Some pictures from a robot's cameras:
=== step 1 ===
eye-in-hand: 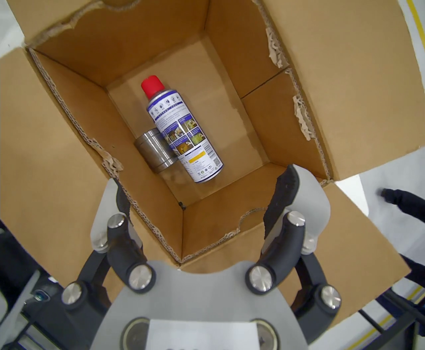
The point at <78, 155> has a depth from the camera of 154 mm.
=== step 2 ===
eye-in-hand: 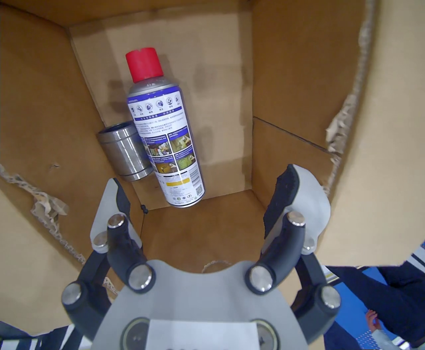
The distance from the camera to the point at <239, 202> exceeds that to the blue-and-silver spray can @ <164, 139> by 125 mm.
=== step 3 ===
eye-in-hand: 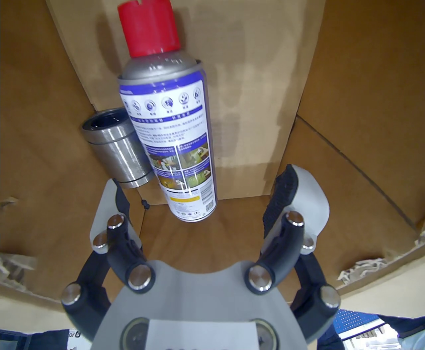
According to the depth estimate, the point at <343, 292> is 131 mm from the camera.
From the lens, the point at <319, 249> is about 159 mm away.
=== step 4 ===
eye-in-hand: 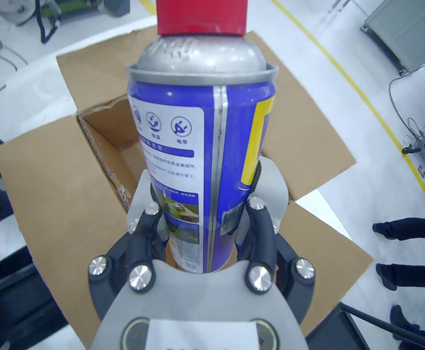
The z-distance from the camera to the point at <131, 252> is 67 mm.
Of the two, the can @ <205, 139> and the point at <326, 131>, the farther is the point at <326, 131>.
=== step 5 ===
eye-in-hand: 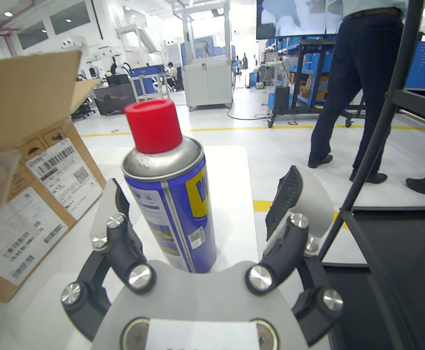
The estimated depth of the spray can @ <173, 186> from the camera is 105 mm.
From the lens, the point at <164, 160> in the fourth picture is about 70 mm away.
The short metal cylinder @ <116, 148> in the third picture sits 136 mm from the camera.
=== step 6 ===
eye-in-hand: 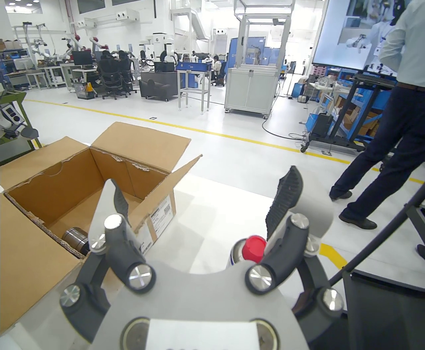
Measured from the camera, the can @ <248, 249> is 215 mm away.
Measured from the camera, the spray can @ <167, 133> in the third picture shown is 108 mm away.
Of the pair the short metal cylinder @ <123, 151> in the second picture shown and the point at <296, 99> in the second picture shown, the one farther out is the short metal cylinder @ <123, 151> in the second picture shown.
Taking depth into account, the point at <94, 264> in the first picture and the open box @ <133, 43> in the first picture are 274 mm apart.
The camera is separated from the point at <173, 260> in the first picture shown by 196 mm.
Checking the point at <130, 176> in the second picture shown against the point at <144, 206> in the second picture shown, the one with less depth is the point at <130, 176> in the second picture shown.
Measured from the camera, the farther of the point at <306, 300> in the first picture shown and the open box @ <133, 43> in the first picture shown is the open box @ <133, 43> in the first picture shown.
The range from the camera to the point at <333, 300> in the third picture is 55 mm.
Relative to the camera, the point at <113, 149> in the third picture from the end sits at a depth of 341 mm.
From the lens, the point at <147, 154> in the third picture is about 136 mm away.
